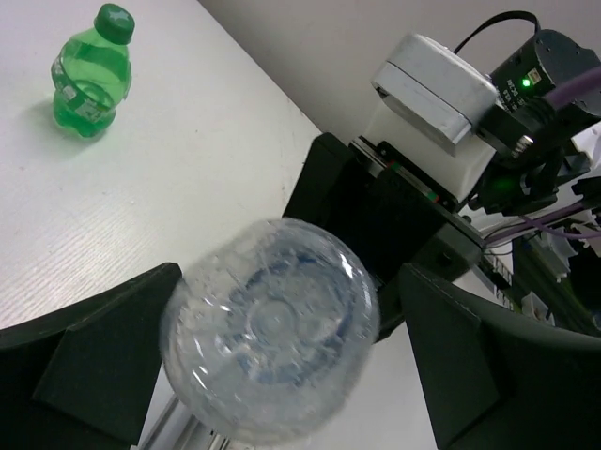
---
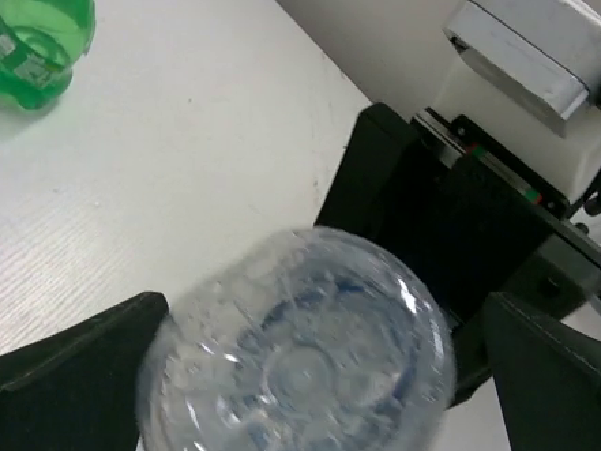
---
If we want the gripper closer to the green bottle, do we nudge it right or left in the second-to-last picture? left
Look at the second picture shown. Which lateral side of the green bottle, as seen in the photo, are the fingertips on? right
